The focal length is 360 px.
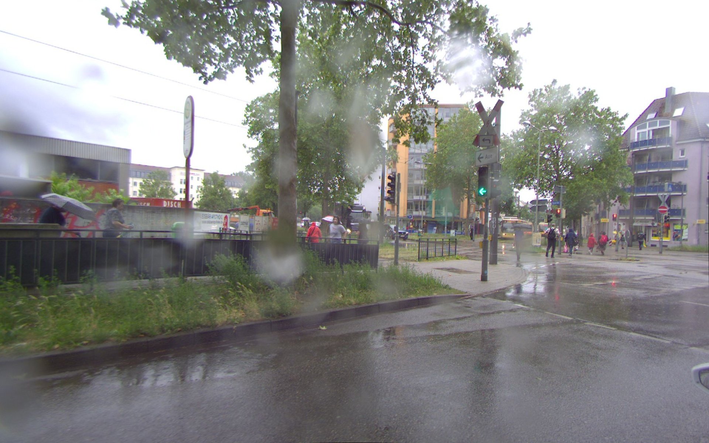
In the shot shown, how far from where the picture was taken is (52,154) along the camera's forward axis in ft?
65.5

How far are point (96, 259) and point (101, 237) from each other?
35cm

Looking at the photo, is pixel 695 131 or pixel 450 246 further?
pixel 695 131

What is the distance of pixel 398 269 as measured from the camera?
31.1 ft

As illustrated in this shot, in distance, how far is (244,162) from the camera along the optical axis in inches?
1118

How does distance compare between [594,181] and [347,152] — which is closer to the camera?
[347,152]

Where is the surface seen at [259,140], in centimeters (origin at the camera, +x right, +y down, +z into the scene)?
(-702, -576, 2618)

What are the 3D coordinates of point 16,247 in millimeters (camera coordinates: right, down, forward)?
(-5111, 333, 5450)

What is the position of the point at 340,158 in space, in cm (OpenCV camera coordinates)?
(-141, -520, 2995)

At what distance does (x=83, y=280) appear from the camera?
5.85 meters

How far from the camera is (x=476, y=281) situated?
31.7 feet

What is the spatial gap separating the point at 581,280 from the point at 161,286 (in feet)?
35.0

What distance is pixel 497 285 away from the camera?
9.42 m

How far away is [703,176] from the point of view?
41552 mm

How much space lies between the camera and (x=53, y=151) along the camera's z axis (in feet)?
59.9

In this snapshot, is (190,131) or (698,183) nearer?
(190,131)

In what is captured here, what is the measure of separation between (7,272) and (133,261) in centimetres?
162

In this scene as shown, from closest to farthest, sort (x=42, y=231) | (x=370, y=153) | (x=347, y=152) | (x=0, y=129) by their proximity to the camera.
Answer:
(x=42, y=231)
(x=0, y=129)
(x=347, y=152)
(x=370, y=153)

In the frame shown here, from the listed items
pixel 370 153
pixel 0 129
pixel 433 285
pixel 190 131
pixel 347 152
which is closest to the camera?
pixel 190 131

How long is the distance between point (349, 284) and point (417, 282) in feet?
6.03

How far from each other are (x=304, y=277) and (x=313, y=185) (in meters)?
36.8

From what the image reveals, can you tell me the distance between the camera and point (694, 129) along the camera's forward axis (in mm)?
41679

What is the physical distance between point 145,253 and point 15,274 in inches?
68.7
